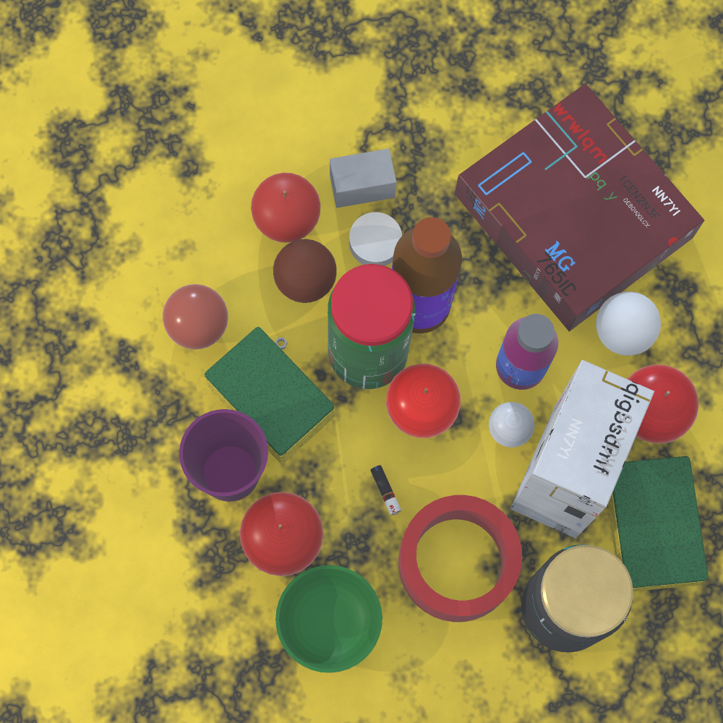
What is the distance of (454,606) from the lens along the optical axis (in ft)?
4.28

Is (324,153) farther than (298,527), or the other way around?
(324,153)

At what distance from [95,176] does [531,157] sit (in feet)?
1.31

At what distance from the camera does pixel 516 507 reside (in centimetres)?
135.9

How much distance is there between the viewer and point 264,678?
4.376 feet

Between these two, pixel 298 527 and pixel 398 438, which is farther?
pixel 398 438

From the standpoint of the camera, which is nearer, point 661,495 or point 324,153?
point 661,495

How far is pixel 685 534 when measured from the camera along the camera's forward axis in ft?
4.39

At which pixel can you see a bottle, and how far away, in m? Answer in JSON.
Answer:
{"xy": [527, 351], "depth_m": 1.317}

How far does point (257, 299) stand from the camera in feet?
4.66

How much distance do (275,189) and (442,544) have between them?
1.129 feet

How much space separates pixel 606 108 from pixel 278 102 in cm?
30.4

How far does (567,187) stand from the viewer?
1404 mm

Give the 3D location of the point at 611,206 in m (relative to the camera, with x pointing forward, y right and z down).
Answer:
(1.400, 0.222, -0.138)

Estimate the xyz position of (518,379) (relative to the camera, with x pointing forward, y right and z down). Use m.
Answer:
(1.374, 0.137, 0.016)

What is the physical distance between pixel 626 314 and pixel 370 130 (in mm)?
300

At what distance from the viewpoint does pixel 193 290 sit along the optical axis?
136.9cm

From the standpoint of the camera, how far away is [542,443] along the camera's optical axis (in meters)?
1.29
